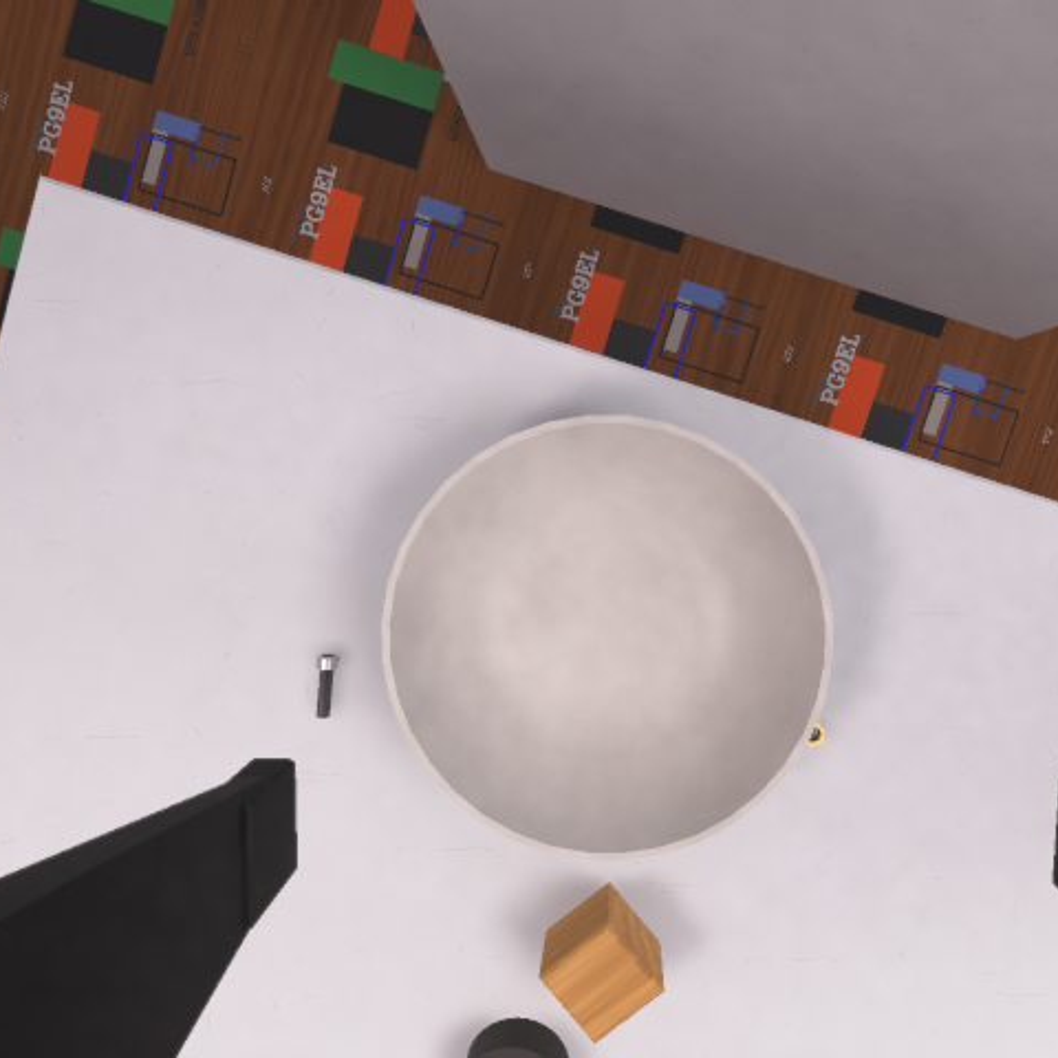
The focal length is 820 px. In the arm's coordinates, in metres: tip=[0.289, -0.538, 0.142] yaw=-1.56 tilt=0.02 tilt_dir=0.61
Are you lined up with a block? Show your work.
Block: at (602, 964)
Spot straight below the gripper: (640, 584)
Error right in the picture ≈ -0.013 m
Error up in the picture ≈ -0.149 m
Picture right, in the arm's axes = (cos(yaw), sin(yaw)) = (cos(-1.56), sin(-1.56)) = (0.011, -1.000)
Picture up, in the arm's axes = (-sin(yaw), cos(yaw)) = (1.000, 0.011)
Move = error right * picture right + error up * picture up = -0.013 * (0.011, -1.000) + (-0.149) * (1.000, 0.011) = (-0.149, 0.011) m
New position = tip + move = (0.289, -0.538) + (-0.149, 0.011) = (0.140, -0.527) m
Length of the move = sqrt((-0.149)^2 + 0.011^2) = 0.149 m
Lined up (within 0.02 m)? 0.149 >= 0.02, so no
